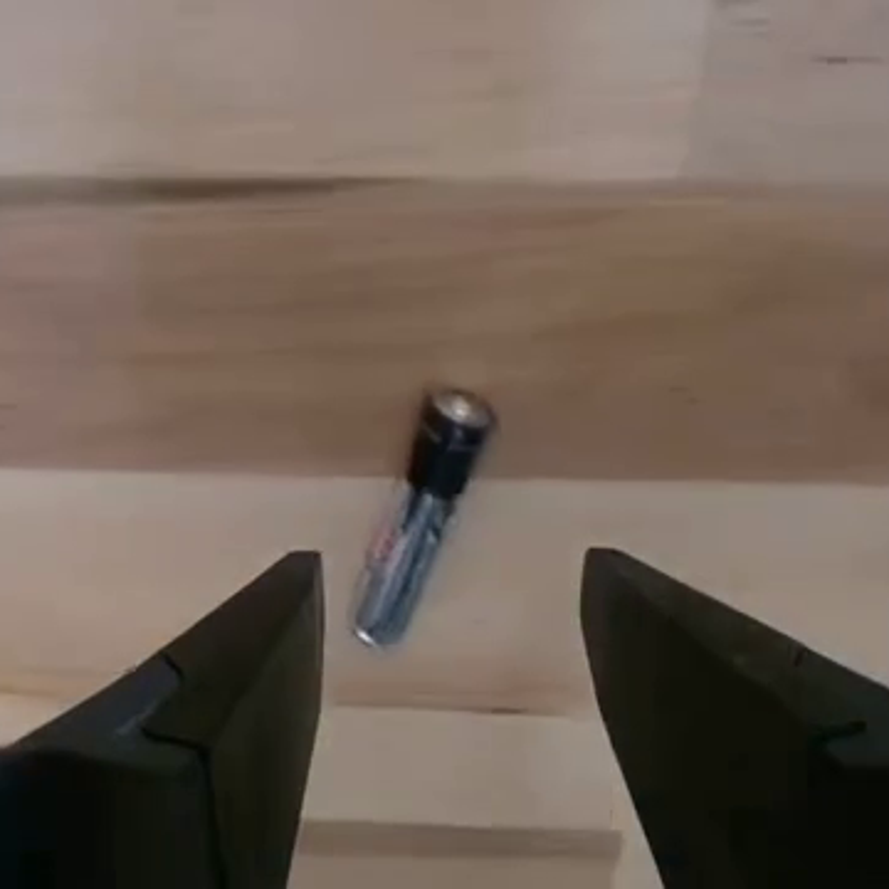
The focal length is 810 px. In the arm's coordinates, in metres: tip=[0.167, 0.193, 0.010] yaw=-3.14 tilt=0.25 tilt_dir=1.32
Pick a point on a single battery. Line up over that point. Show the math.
Single battery: pixel (418, 509)
Spot straight below the gripper: (464, 504)
Gap right in the image ≈ -0.007 m
Gap up in the image ≈ -0.001 m
Image right, in the arm's axes = (cos(yaw), sin(yaw)) = (cos(-3.14), sin(-3.14)) = (-1.000, -0.002)
Image up, in the arm's axes = (-sin(yaw), cos(yaw)) = (0.002, -1.000)
Move = gap right × image right + gap up × image up = -0.007 × (-1.000, -0.002) + (-0.001) × (0.002, -1.000) = (0.007, 0.001) m
Goal = tip + move = (0.167, 0.193) + (0.007, 0.001) = (0.174, 0.194) m
Length of the move = √(0.007² + 0.001²) = 0.007 m
Lined up already (within 0.02 m)? 0.007 < 0.02, so yes
